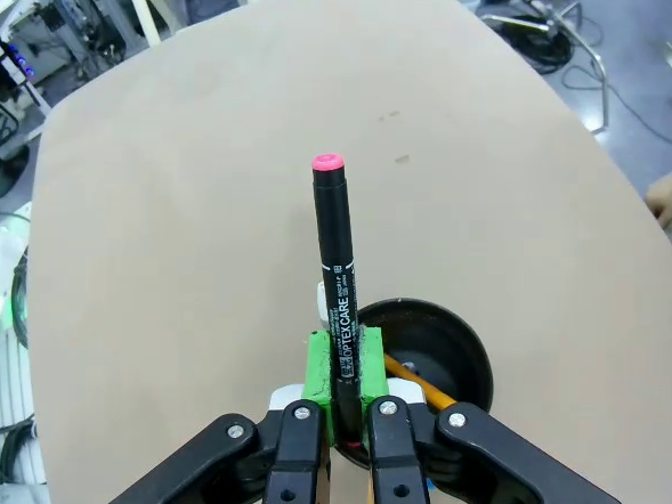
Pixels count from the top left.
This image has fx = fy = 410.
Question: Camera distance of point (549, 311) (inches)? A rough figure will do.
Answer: 11 inches

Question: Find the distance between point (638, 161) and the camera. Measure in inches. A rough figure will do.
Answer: 50 inches

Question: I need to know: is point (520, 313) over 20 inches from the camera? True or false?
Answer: false

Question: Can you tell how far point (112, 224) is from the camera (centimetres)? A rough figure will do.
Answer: 37 centimetres

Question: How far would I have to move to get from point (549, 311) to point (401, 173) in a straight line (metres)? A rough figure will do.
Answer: 0.16 metres

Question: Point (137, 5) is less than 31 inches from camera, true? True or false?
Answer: false

